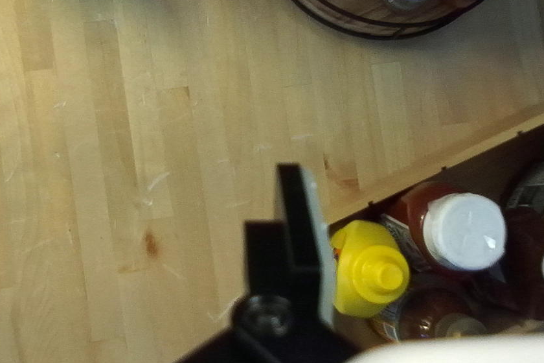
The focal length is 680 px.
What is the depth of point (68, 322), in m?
0.585
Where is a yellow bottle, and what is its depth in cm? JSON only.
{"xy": [371, 271], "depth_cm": 45.8}
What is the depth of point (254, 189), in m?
0.606
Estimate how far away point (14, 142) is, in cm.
59.0
